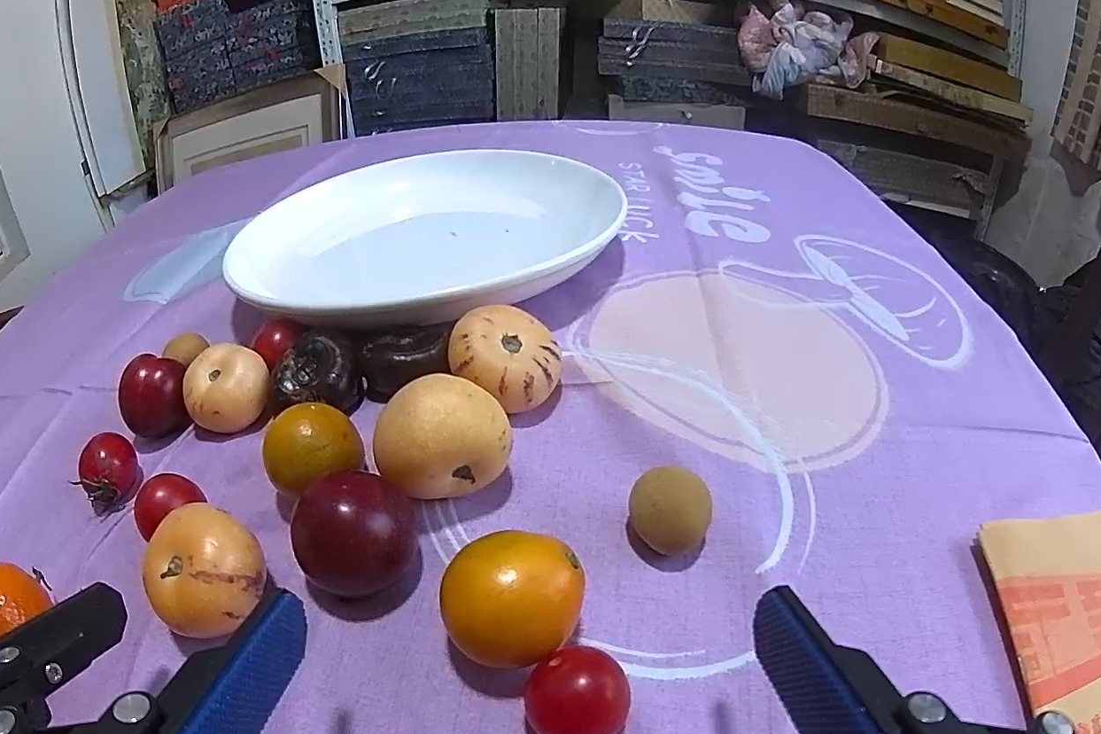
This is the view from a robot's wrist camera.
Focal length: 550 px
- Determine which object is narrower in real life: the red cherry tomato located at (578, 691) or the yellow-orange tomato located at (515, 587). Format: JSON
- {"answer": "red cherry tomato"}
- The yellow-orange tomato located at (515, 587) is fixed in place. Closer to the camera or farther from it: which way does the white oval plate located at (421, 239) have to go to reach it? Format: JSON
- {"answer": "closer"}
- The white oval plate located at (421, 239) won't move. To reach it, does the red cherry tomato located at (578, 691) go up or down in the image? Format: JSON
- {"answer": "up"}
